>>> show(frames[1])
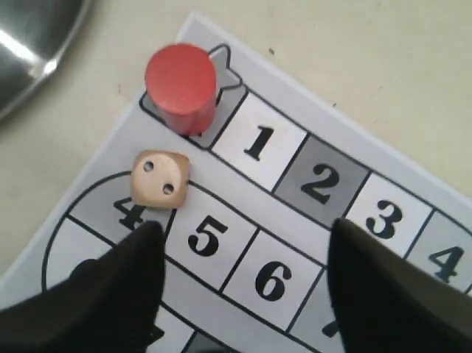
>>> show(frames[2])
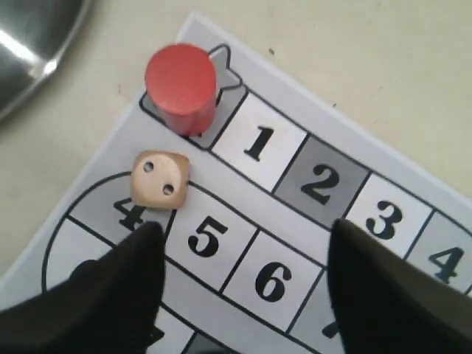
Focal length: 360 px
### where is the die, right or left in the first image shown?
left

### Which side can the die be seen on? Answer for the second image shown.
left

